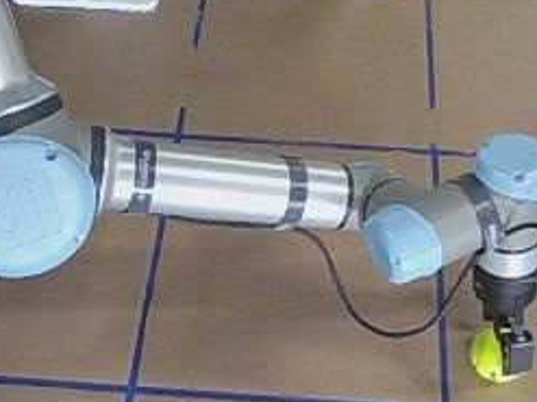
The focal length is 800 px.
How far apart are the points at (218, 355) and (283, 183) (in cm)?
31.8
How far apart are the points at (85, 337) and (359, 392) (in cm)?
36.6
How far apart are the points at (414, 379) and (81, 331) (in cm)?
44.1
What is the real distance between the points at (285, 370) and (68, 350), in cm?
28.7
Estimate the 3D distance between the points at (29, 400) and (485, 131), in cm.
76.6
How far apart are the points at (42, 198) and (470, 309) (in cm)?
66.6
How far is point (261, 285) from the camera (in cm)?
110.8
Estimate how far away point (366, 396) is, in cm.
101.8
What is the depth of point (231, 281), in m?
1.113
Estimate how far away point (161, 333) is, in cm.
106.8
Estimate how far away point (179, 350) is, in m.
1.055
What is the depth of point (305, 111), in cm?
128.6
